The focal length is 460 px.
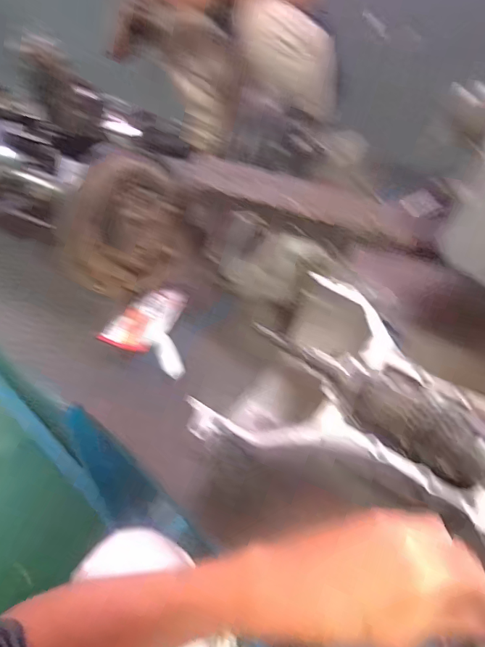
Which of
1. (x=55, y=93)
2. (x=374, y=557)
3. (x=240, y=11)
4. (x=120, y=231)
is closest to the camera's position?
(x=374, y=557)

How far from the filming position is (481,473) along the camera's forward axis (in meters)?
0.440

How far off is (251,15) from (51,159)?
68.8 cm

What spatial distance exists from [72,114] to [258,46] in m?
0.621

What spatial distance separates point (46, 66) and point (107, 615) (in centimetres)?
142.2

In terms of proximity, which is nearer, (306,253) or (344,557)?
(344,557)

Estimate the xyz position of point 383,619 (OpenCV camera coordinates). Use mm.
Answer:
(90, 190, 299)

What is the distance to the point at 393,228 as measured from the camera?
2.703ft

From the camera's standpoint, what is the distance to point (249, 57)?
3.663 feet

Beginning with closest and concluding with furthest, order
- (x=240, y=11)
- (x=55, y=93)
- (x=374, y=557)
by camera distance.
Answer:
(x=374, y=557) → (x=240, y=11) → (x=55, y=93)

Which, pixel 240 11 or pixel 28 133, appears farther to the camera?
pixel 28 133

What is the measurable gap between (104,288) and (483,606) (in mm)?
728

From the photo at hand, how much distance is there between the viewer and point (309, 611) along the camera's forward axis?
11.92 inches

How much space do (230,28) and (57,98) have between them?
58.3 cm

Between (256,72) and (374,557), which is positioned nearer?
(374,557)

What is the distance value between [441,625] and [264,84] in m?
1.155

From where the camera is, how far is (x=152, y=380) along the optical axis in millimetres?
722

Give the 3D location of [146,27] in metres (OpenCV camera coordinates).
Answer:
(-0.250, -0.771, 1.193)

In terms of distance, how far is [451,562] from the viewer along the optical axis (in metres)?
0.315

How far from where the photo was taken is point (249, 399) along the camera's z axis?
655mm

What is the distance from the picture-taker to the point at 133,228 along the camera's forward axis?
31.25 inches

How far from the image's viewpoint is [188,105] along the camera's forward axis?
1.456 meters

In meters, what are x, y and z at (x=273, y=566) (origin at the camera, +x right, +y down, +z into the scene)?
(0.021, 0.168, 0.318)
